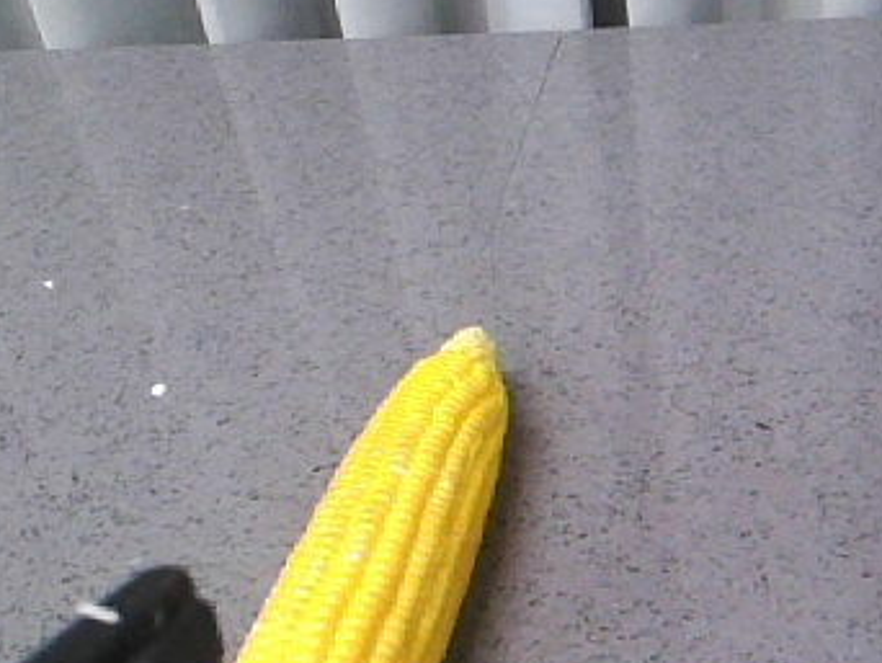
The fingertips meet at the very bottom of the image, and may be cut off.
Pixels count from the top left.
Ignoring sideways offset, the corn is ahead of the fingertips along the tool axis by 19.2 centimetres.
I need to move sideways to line up with the corn, and the move is 6.3 centimetres left.
